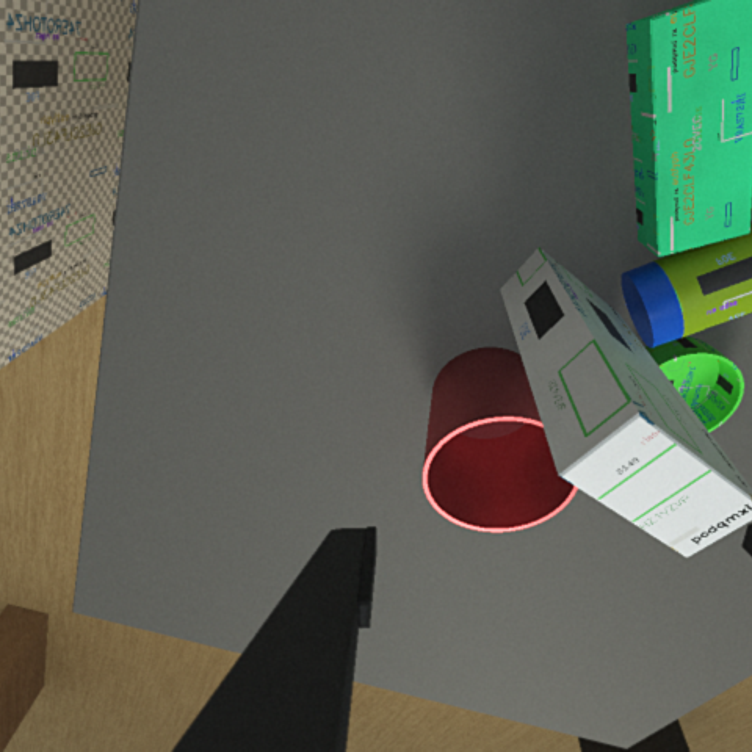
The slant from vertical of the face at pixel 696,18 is 90 deg.
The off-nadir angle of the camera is 33 deg.
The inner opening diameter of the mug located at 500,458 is 0.079 meters.
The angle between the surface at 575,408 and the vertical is 0 deg.
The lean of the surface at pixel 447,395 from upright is 4 deg.
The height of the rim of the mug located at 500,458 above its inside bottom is 0.074 meters.
